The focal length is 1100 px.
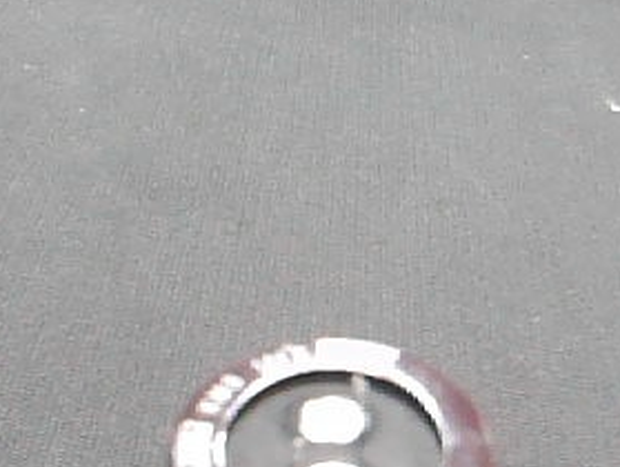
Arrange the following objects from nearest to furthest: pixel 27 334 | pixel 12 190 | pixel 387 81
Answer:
pixel 27 334, pixel 12 190, pixel 387 81

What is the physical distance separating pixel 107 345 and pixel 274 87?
0.190 metres

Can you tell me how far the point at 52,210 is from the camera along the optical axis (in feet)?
1.340

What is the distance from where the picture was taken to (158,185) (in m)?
0.432

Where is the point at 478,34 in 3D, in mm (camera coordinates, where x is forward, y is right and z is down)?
(583, 90, -106)

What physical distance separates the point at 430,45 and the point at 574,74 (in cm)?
7.6

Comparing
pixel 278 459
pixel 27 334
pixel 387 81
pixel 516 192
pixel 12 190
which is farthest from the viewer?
pixel 387 81

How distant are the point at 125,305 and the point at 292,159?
4.73 inches

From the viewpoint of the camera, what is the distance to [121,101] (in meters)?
0.477

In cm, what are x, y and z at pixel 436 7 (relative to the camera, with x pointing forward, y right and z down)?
(59.8, 6.9, -12.3)

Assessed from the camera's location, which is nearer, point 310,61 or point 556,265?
point 556,265

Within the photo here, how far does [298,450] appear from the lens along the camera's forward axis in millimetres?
99

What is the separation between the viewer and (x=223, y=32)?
0.541m

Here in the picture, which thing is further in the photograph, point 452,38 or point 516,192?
point 452,38

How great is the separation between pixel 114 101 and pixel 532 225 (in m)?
0.187

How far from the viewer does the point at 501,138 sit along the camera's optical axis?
504 millimetres

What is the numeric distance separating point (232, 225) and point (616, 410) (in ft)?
0.513

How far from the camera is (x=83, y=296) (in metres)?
0.374

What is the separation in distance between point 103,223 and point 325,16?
213mm

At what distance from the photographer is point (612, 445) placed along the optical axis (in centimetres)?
35.5

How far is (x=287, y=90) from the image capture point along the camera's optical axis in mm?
507

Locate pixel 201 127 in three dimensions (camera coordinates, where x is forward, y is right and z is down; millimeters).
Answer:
(470, -47, -45)

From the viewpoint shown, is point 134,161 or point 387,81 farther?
point 387,81
